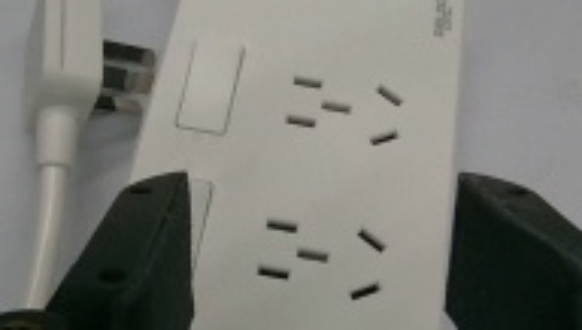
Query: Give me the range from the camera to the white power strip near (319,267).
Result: 164 millimetres
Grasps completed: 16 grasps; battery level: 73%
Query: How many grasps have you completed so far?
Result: 16 grasps
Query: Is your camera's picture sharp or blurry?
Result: Blurry
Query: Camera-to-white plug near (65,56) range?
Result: 176 millimetres
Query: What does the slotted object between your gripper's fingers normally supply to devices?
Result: Electricity
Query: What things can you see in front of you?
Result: I can see a white power strip, a white plug with its cord, and my two dark gripper fingers.
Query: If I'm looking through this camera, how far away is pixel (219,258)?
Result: 163 millimetres
